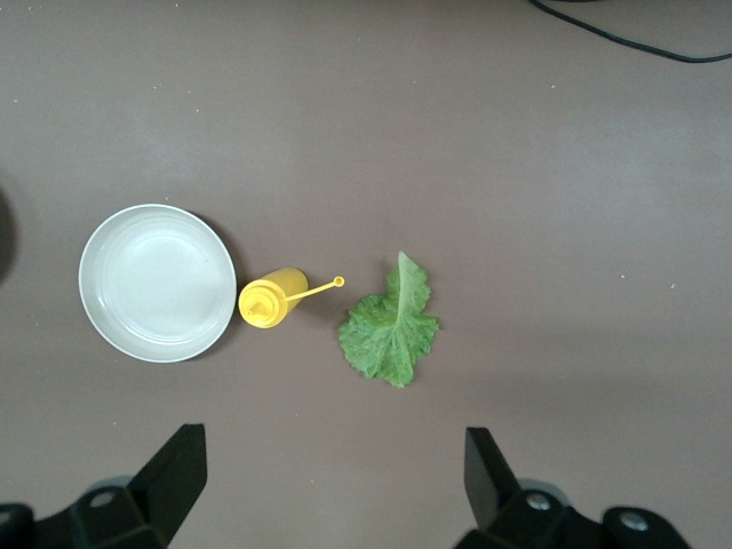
To grab the green lettuce leaf from the side while staying clear of the yellow squeeze bottle seen at (270, 296), approach from its left or right side, camera's view?
right

Cutting the photo along a vertical line between the green lettuce leaf and the yellow squeeze bottle seen at (270, 296), which half, left or right, would the green lettuce leaf end up in?
right

